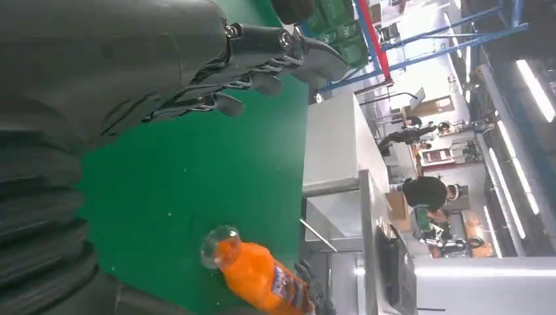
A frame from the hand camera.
<question>I need to know: is pixel (92, 197) over 50 centimetres from the camera? Yes or no?</question>
<answer>no</answer>
